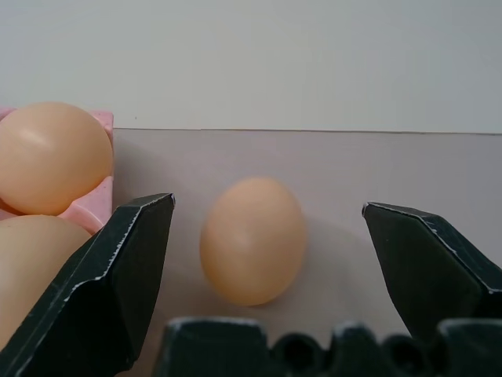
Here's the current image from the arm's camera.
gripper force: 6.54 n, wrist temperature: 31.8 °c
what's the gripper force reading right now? the gripper force is 6.54 n.
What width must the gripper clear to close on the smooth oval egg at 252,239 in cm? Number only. 3.9
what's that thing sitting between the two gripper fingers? it's a light brown egg.
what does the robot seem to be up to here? it looks like the gripper is picking up an egg or setting one down.
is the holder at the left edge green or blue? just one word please pink
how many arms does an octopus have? eight arms
